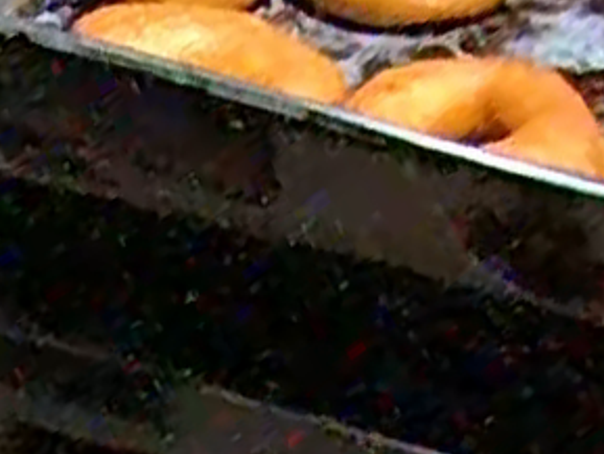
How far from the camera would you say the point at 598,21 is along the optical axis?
0.612 m

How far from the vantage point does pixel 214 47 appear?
0.521 metres

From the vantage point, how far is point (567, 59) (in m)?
0.588

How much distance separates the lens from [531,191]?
0.442m

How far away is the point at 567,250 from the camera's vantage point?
0.456 m

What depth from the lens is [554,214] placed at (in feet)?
1.474

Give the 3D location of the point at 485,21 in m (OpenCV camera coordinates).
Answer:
(0.078, -0.087, 0.621)

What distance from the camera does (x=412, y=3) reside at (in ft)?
2.010

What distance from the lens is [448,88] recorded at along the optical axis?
0.515 meters

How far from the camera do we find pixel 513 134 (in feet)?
1.664
